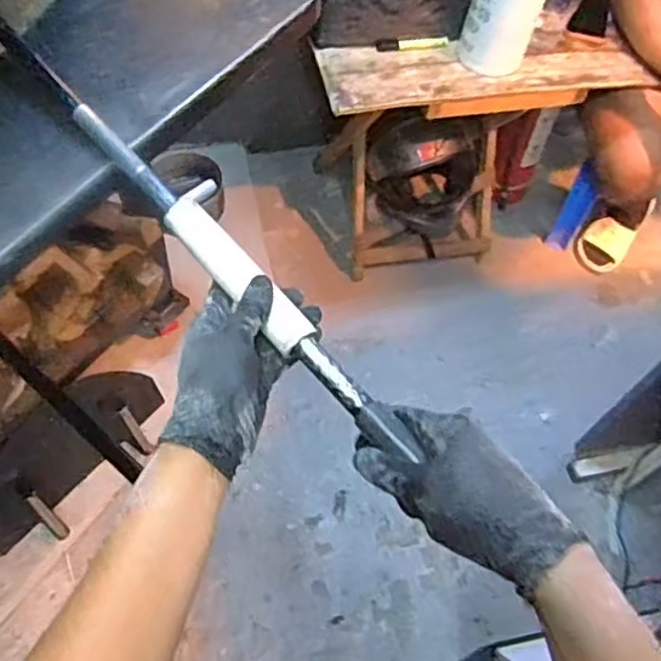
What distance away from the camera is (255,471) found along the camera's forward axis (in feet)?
5.47

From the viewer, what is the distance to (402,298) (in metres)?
1.96

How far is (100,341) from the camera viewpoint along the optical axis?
4.902 feet

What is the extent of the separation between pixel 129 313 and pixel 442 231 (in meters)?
0.84

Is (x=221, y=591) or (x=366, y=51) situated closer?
(x=366, y=51)

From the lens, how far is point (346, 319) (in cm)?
196.8

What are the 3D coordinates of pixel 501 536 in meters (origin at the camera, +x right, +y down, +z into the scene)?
(0.093, 0.117, 0.443)

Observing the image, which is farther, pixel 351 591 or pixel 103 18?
pixel 351 591

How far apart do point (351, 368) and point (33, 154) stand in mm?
1367

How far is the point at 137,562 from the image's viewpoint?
17.11 inches

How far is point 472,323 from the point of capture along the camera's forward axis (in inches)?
76.71

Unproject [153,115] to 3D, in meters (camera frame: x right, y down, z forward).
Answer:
(-0.167, -0.199, 0.630)

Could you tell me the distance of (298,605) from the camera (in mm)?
1556

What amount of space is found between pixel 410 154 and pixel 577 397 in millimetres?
709

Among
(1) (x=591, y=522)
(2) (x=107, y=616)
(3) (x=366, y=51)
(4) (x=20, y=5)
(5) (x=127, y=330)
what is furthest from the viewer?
(1) (x=591, y=522)

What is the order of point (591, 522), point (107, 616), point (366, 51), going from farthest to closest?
1. point (591, 522)
2. point (366, 51)
3. point (107, 616)

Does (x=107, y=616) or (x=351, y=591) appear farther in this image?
(x=351, y=591)

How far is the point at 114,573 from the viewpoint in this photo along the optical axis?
0.43 m

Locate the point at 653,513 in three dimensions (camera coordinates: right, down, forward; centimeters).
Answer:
(71.9, 41.3, 182.0)

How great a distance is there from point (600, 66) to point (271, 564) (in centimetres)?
123.5

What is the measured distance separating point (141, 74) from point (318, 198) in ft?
4.80

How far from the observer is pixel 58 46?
0.67m

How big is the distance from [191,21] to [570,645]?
641 mm
